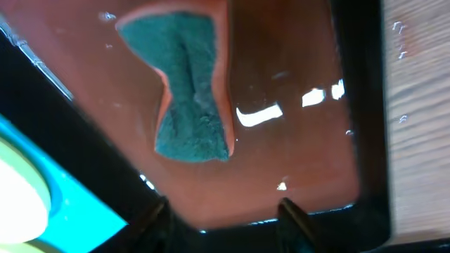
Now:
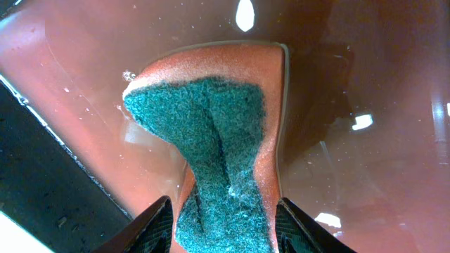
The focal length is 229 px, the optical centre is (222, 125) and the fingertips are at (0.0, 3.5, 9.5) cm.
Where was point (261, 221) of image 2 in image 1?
[219, 124]
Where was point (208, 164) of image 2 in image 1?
[180, 72]
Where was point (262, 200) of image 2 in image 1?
[218, 110]
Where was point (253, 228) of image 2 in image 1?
[213, 130]
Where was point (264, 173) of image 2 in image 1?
[219, 90]
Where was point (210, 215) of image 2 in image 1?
[183, 115]
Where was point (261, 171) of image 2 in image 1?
[217, 88]
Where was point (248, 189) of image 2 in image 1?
[208, 100]
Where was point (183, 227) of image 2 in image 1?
[162, 136]
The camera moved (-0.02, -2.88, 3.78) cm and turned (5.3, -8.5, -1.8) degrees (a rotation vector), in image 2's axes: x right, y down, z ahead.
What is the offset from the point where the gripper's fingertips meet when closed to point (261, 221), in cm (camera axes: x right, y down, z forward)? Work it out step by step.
Same point in image 1: (219, 124)
Lens distortion: small
Corrected for the turn = (219, 124) rotated by (-5.3, 8.5, 1.8) degrees = (253, 146)
Disparity in y = 146 - 221 = -75 px
Pixels from centre = 146 - 125 = 21 px
Depth = (focal length * move down - pixels from centre * move ahead) / disparity = (229 * (-2.88) - 21 * 3.78) / (-75) = (-659.52 - 79.38) / (-75) = -738.9 / (-75) = 9.9 cm
Right of the camera = (x - centre x) * depth / focal length = (261 - 222) * 9.9 / 229 = 1.7 cm
Down from the camera = (y - centre y) * depth / focal length = (221 - 125) * 9.9 / 229 = 4.2 cm
From the fingertips = (right, down, depth) - fingertips = (1.7, 4.2, 9.9) - (0.0, 3.5, 9.5) = (1.7, 0.7, 0.4) cm
Between the fingers? yes
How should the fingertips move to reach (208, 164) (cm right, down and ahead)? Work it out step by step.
Same point in image 1: (180, 72)
Lens distortion: small
Corrected for the turn = (180, 72) rotated by (-5.3, 8.5, 1.8) degrees = (216, 94)
Disparity in y = 94 - 164 = -70 px
Pixels from centre = 94 - 125 = -31 px
Depth = (focal length * move down - pixels from centre * move ahead) / disparity = (229 * (-2.88) - (-31) * 3.78) / (-70) = (-659.52 - (-117.18)) / (-70) = -542.34 / (-70) = 7.7 cm
Right of the camera = (x - centre x) * depth / focal length = (208 - 222) * 7.7 / 229 = -0.5 cm
Down from the camera = (y - centre y) * depth / focal length = (164 - 125) * 7.7 / 229 = 1.3 cm
From the fingertips = (right, down, depth) - fingertips = (-0.5, 1.3, 7.7) - (0.0, 3.5, 9.5) = (-0.5, -2.2, -1.8) cm
Between the fingers? no
